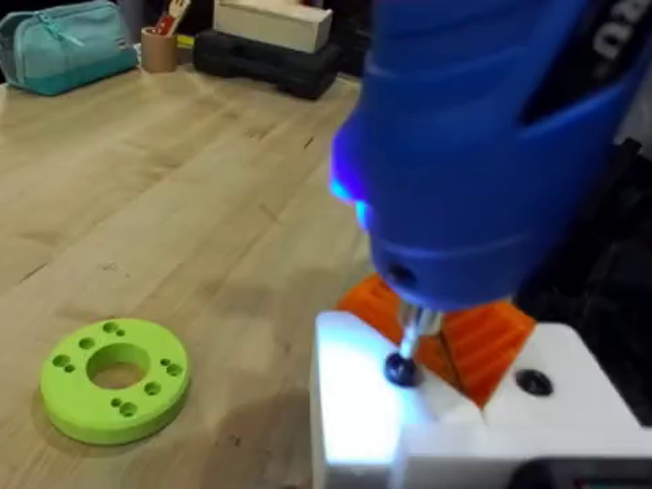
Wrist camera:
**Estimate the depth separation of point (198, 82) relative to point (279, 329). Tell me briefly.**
By about 0.401m.

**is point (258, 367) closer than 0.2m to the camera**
No.

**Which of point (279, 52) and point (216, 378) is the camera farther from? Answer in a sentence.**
That would be point (279, 52).

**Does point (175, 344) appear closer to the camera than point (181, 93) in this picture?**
Yes.

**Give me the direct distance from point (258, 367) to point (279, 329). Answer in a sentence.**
I'd say 0.041m.

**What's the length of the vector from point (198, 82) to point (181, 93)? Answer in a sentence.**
I'd say 0.061m.

